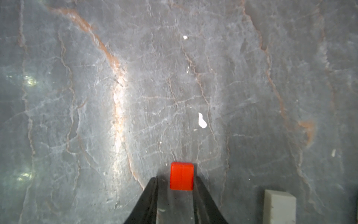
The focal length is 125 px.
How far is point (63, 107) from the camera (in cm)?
10.1
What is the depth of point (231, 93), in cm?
10.0
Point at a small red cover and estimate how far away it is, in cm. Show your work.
Location: (182, 175)
Edges: (170, 175), (193, 177)
Span in pixels = √((193 - 170)² + (177 - 175)²) = 23 px
Physical span ≈ 1.7 cm
Distance from the camera = focal length · physical span / span in pixels = 125 · 1.7 / 23 = 9.2 cm
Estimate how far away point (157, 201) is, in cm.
9.7
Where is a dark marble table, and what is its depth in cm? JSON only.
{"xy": [174, 87], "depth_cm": 10.1}
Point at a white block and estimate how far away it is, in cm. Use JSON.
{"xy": [280, 207], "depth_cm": 8.9}
